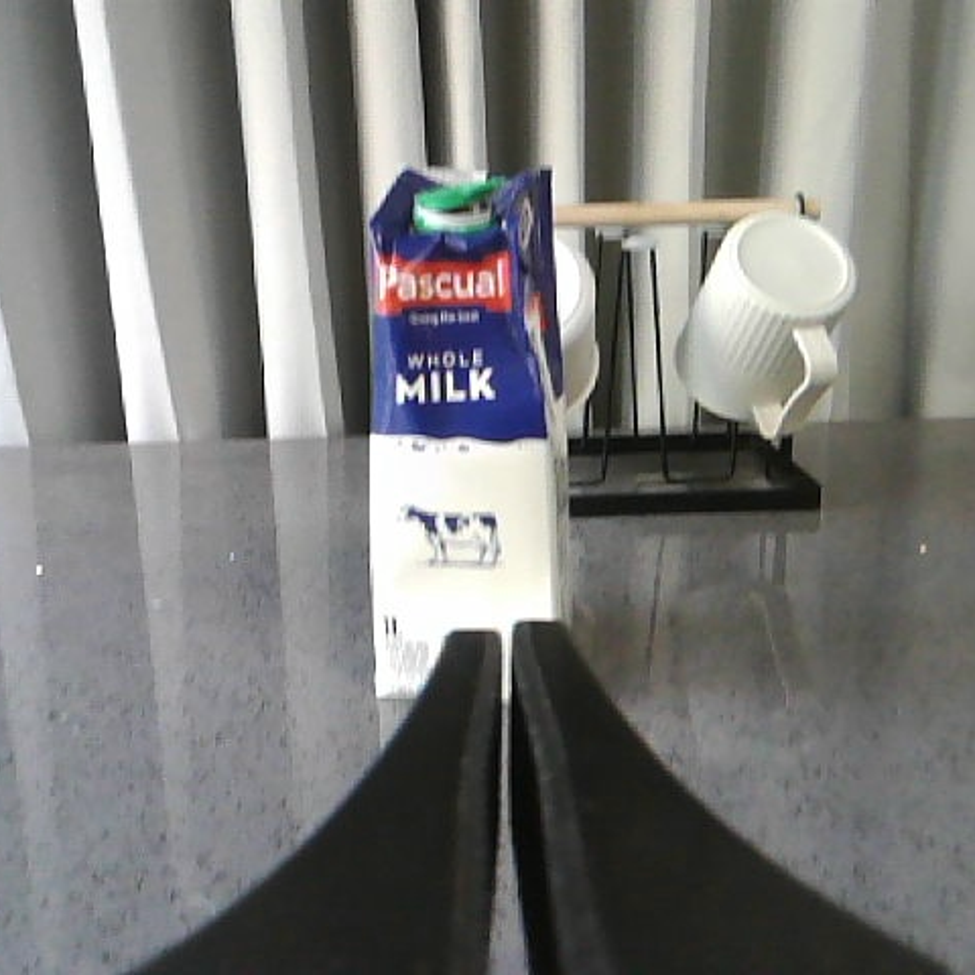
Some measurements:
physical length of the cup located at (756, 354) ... 12.0 cm
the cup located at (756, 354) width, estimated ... 8.4 cm
